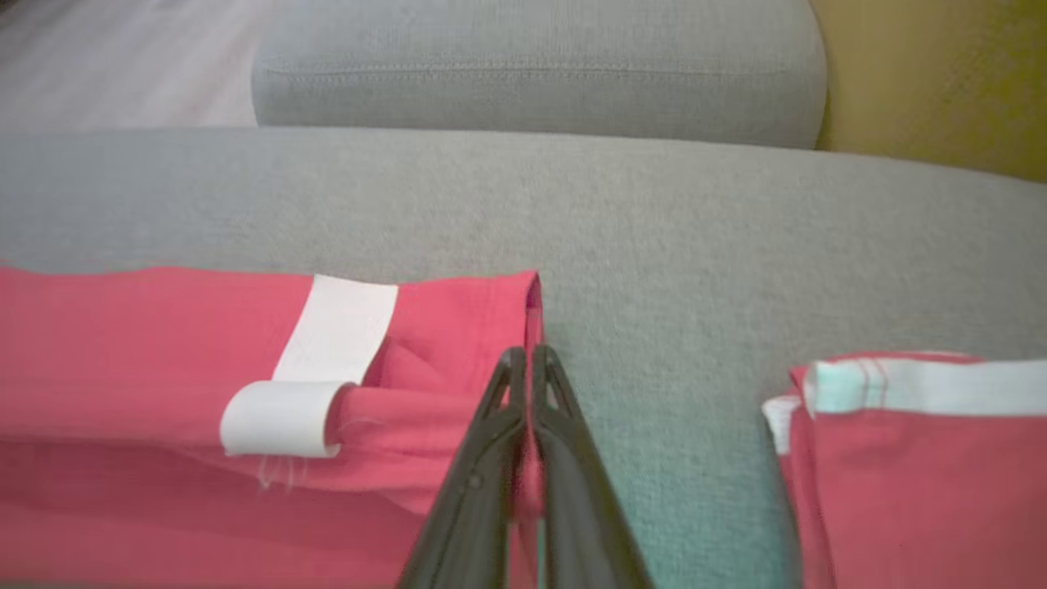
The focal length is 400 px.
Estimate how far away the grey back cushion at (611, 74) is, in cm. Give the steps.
Actual size ≈ 51.1 cm
Endpoints: (253, 74), (826, 74)
Apparent size = 826 − 253 = 573 px
Depth = focal length × actual size / apparent size = 400 × 51.1 / 573 = 35.7 cm
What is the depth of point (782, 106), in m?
0.33
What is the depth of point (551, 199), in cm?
21.7
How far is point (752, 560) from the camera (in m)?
0.12
